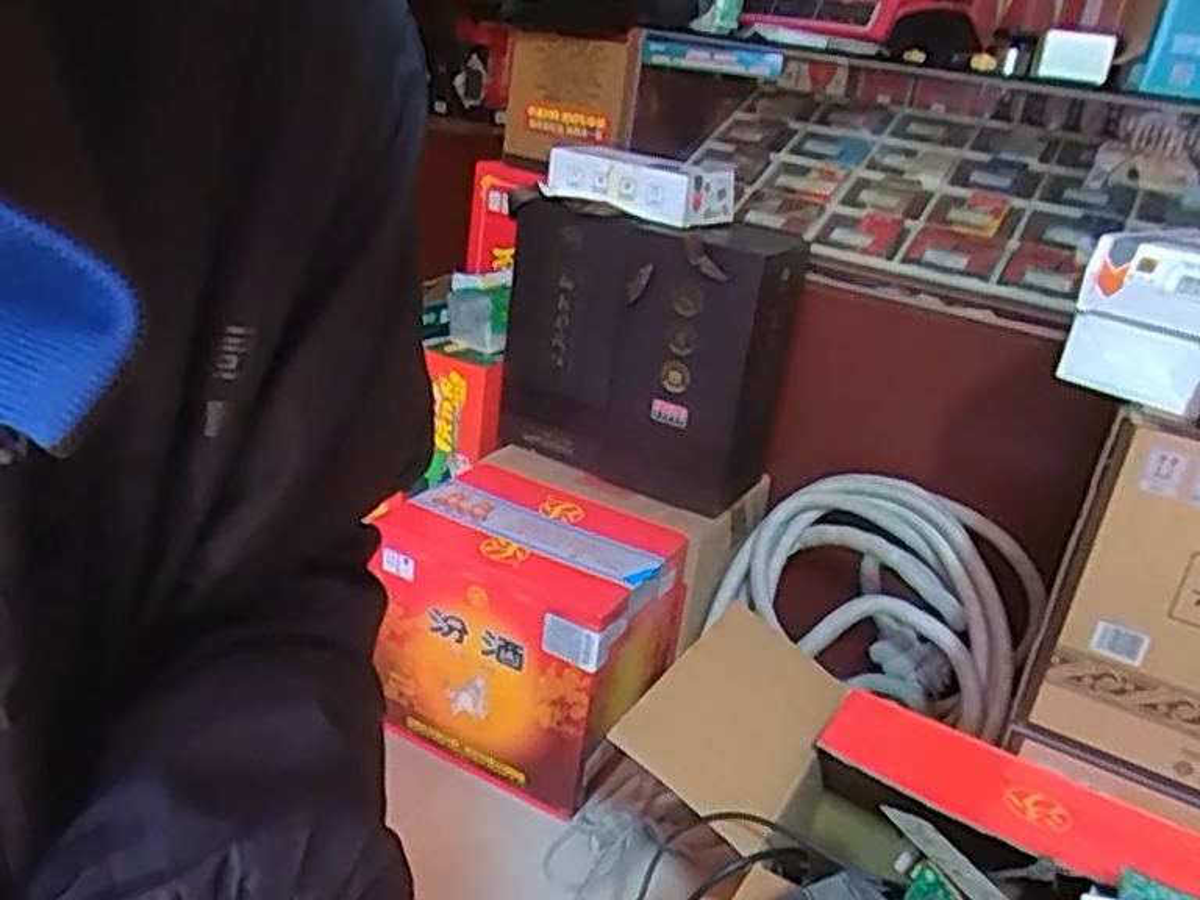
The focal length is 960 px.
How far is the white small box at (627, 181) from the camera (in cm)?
127.7
